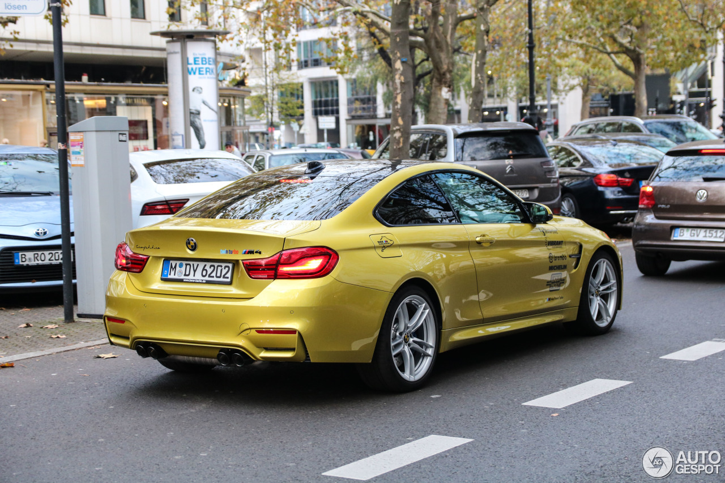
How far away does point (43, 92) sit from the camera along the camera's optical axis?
28.2 meters

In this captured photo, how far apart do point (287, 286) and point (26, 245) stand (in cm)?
496

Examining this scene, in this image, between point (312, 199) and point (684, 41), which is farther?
point (684, 41)

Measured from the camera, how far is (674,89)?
72312mm

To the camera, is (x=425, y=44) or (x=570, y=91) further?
(x=570, y=91)

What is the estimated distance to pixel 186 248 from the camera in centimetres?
536

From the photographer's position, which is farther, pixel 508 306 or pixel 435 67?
pixel 435 67

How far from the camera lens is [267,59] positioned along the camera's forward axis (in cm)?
7519

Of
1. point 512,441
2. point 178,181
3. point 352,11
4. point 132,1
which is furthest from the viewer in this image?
point 132,1

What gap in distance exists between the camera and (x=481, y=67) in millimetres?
26828

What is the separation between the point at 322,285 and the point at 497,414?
1234 mm

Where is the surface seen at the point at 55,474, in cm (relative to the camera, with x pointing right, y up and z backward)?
(-143, -108, -425)

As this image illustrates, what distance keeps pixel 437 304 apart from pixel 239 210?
4.53ft

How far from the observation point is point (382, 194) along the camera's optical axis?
18.9 ft

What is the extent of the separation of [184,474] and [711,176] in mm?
7691

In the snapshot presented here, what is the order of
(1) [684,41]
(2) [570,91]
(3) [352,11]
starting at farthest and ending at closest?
(2) [570,91] > (1) [684,41] > (3) [352,11]

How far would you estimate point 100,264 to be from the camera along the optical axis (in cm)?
834

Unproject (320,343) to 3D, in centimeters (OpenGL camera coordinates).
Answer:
(-23, -57, -509)

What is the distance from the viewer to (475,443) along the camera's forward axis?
462cm

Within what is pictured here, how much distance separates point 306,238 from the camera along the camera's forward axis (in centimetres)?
514

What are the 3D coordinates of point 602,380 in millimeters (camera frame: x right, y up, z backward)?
(1564, -903, -5953)

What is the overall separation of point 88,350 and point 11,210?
2988 mm

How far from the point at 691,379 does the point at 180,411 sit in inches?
127
